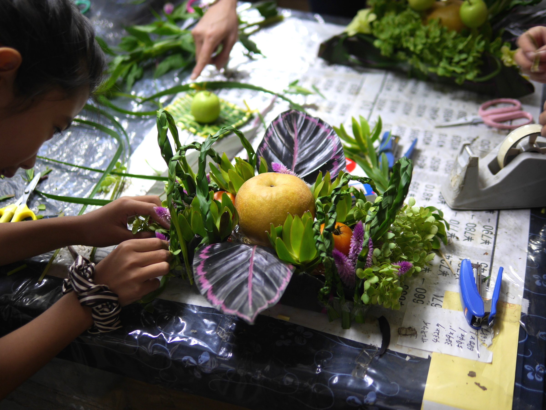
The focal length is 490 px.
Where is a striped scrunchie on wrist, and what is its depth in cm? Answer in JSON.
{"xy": [93, 296], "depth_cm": 52.3}
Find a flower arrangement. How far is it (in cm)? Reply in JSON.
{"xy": [299, 237], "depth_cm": 50.2}
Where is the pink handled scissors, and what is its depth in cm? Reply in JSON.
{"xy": [494, 115], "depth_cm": 84.5}
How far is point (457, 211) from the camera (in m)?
0.690
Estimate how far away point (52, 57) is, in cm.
50.8
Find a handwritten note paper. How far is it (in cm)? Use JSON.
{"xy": [444, 333], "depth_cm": 53.5}
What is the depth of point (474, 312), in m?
0.528
